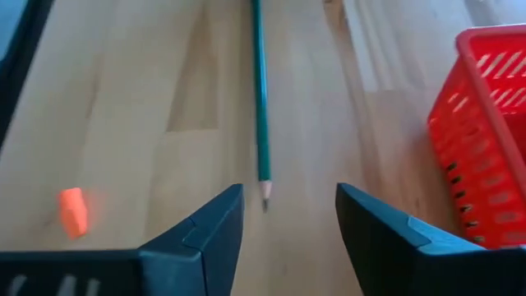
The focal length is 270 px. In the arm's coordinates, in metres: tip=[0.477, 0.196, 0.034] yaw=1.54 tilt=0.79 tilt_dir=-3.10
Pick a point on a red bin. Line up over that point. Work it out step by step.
Red bin: at (493, 123)
Spot straight below the gripper: (293, 210)
Gap right in the picture ≈ 0.072 m
Gap up in the picture ≈ 0.020 m
Picture right, in the arm's axes = (cos(yaw), sin(yaw)) = (cos(1.54), sin(1.54)) = (0.031, 1.000)
Picture up, in the arm's axes = (-sin(yaw), cos(yaw)) = (-1.000, 0.031)
Move = gap right × picture right + gap up × picture up = 0.072 × (0.031, 1.000) + 0.020 × (-1.000, 0.031) = (-0.018, 0.073) m
Target = tip + move = (0.477, 0.196) + (-0.018, 0.073) = (0.459, 0.269) m
Length of the move = √((-0.018)² + 0.073²) = 0.075 m
Lined up before the move (within 0.02 m)? 0.075 ≥ 0.02, so no
